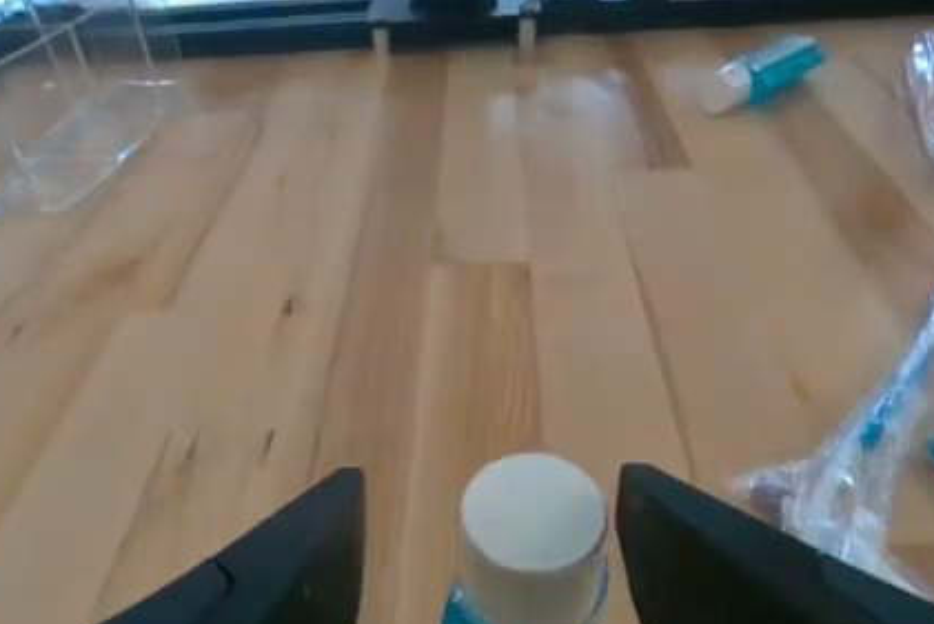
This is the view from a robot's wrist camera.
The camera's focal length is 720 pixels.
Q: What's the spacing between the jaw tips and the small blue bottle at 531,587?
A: approx. 0.6 in
